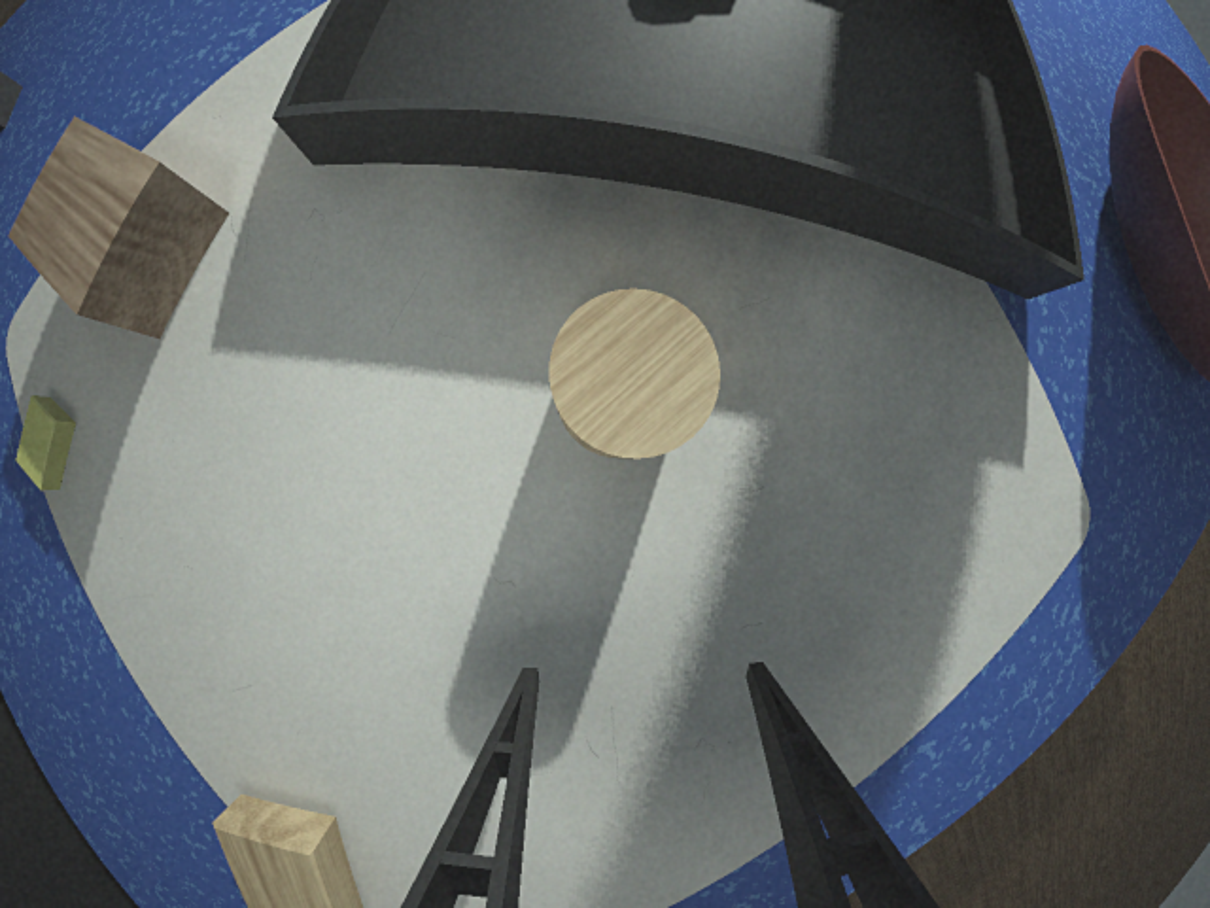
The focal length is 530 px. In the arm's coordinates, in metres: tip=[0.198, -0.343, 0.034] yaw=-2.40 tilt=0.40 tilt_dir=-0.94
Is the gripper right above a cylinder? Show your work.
Cylinder: at (634, 373)
Spot straight below the gripper: (635, 645)
Offset right in the picture ~ -0.004 m
Offset up in the picture ~ 0.068 m
Picture right, in the arm's axes = (cos(yaw), sin(yaw)) = (cos(-2.40), sin(-2.40)) = (-0.737, -0.675)
Picture up, in the arm's axes = (-sin(yaw), cos(yaw)) = (0.675, -0.737)
Move = offset right * picture right + offset up * picture up = -0.004 * (-0.737, -0.675) + 0.068 * (0.675, -0.737) = (0.049, -0.047) m
Goal = tip + move = (0.198, -0.343) + (0.049, -0.047) = (0.247, -0.390) m
Length of the move = sqrt(0.049**2 + (-0.047)**2) = 0.068 m
Lined up (within 0.02 m)? 0.068 >= 0.02, so no
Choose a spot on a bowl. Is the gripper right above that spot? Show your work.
Bowl: at (1140, 205)
Spot straight below the gripper: (635, 645)
Offset right in the picture ~ 0.201 m
Offset up in the picture ~ 0.150 m
Picture right, in the arm's axes = (cos(yaw), sin(yaw)) = (cos(-2.40), sin(-2.40)) = (-0.737, -0.675)
Picture up, in the arm's axes = (-sin(yaw), cos(yaw)) = (0.675, -0.737)
Move = offset right * picture right + offset up * picture up = 0.201 * (-0.737, -0.675) + 0.150 * (0.675, -0.737) = (-0.047, -0.246) m
Goal = tip + move = (0.198, -0.343) + (-0.047, -0.246) = (0.151, -0.589) m
Length of the move = sqrt((-0.047)**2 + (-0.246)**2) = 0.250 m
Lined up (within 0.02 m)? 0.250 >= 0.02, so no
